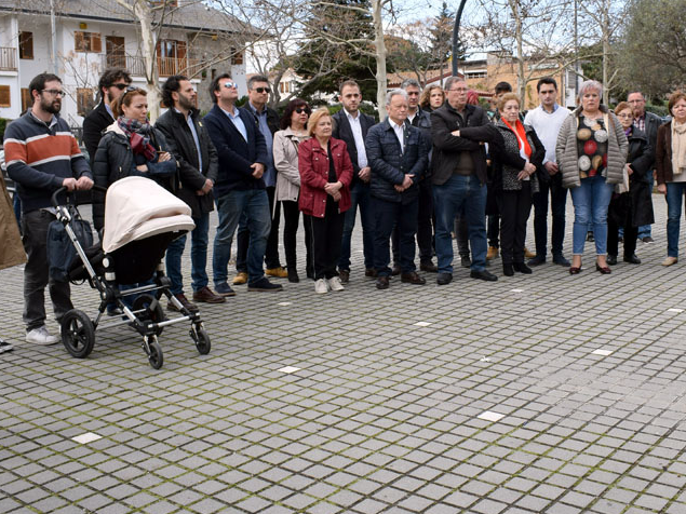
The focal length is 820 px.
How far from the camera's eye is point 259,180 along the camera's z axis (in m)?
8.97

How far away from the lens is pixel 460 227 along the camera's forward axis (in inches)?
412

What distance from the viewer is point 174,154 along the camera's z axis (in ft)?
26.4

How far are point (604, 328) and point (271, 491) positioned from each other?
157 inches

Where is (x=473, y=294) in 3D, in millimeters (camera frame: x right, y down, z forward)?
(1390, 394, 8654)

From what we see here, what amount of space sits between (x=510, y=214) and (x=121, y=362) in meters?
4.93

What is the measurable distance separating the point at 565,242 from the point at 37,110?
8153mm

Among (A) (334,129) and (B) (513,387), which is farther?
(A) (334,129)

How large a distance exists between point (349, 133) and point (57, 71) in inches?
1513

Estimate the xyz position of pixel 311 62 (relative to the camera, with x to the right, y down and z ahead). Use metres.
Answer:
(-1.55, -9.69, 40.30)

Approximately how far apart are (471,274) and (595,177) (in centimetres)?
186

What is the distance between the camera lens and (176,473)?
4325mm

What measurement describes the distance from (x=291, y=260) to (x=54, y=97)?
3577 mm

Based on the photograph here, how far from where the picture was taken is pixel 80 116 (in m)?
39.3

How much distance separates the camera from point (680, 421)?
4.80m

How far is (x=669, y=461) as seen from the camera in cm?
424

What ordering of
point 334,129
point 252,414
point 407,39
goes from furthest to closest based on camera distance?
point 407,39 > point 334,129 > point 252,414

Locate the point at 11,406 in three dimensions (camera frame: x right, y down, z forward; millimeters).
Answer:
(-2171, 977, 5516)

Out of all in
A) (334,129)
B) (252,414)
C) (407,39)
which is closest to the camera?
(252,414)

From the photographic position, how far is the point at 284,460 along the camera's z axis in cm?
443

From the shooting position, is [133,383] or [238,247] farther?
[238,247]

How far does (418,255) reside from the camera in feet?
36.4

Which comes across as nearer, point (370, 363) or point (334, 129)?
point (370, 363)
